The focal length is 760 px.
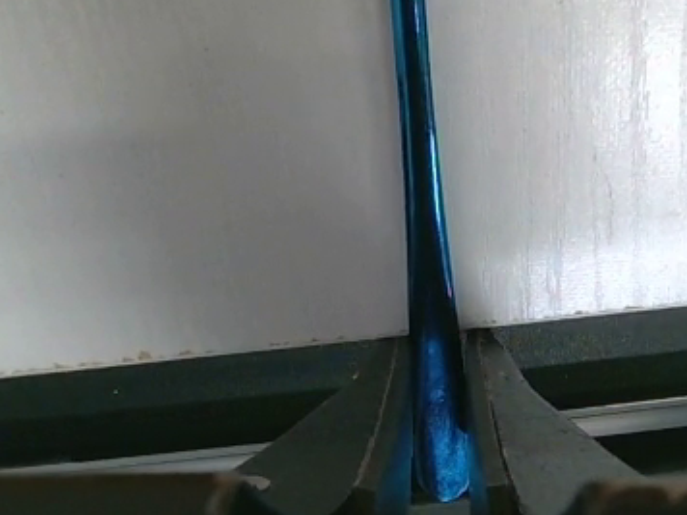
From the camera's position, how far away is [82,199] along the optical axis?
0.120 m

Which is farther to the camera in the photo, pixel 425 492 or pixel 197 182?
pixel 425 492

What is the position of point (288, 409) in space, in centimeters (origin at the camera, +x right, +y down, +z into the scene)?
(-1.0, 2.8, 14.3)

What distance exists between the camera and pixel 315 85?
10.9 centimetres

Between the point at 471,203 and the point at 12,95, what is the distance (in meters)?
0.067

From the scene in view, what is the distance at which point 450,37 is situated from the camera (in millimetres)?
104

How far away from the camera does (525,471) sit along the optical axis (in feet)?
0.248

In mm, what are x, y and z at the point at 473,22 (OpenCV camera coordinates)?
(18, -32, 102)

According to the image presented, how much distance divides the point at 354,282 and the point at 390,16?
0.044 meters

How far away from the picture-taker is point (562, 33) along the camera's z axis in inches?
4.01

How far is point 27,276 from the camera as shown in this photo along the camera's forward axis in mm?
128

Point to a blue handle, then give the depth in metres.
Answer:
[415, 124], 0.110 metres

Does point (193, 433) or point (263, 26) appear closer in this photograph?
point (263, 26)

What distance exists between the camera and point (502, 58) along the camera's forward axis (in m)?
0.104

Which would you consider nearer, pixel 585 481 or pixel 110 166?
pixel 585 481

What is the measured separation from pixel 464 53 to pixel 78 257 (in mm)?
68

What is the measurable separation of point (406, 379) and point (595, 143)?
4.5cm

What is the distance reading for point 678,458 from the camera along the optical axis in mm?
142
